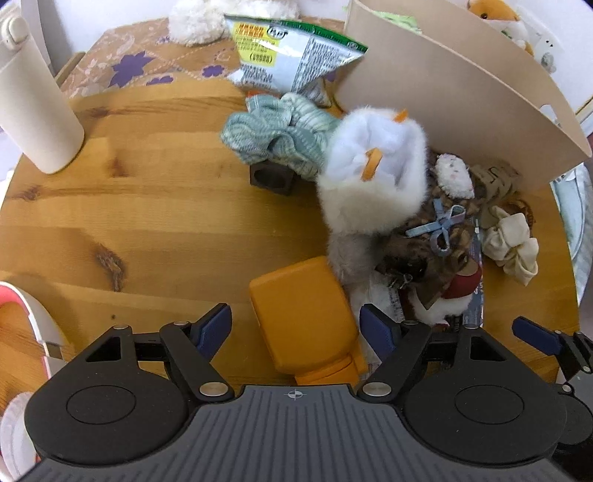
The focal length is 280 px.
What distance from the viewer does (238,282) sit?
187 millimetres

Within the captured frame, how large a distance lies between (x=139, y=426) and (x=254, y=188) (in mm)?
189

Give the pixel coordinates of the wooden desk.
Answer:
(155, 207)

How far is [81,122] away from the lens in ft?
0.714

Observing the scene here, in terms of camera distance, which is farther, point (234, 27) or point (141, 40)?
point (141, 40)

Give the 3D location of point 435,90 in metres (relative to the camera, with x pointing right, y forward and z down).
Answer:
(0.109, 0.171, -0.119)

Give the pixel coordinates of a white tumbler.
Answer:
(33, 111)

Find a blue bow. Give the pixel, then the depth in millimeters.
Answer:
[437, 230], 138 millimeters

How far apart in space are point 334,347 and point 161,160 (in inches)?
7.87

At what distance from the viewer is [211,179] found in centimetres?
21.1

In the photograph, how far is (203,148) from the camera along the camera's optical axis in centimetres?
22.0

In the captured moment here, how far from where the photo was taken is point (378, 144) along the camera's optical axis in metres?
0.161

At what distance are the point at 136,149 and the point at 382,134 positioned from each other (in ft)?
0.683

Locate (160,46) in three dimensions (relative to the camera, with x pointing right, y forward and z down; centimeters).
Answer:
(-18.2, 26.9, -26.4)

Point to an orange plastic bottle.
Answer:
(304, 315)

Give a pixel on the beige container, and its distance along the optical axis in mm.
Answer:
(444, 96), 173 mm

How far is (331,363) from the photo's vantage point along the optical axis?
135 millimetres

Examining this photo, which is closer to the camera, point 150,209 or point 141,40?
point 150,209

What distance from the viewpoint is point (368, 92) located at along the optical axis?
203mm

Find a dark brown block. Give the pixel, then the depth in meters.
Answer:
(272, 180), 0.201 meters

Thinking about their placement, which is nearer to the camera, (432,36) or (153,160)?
(153,160)

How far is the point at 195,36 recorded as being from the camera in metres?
0.247

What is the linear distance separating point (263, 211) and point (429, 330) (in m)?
0.149
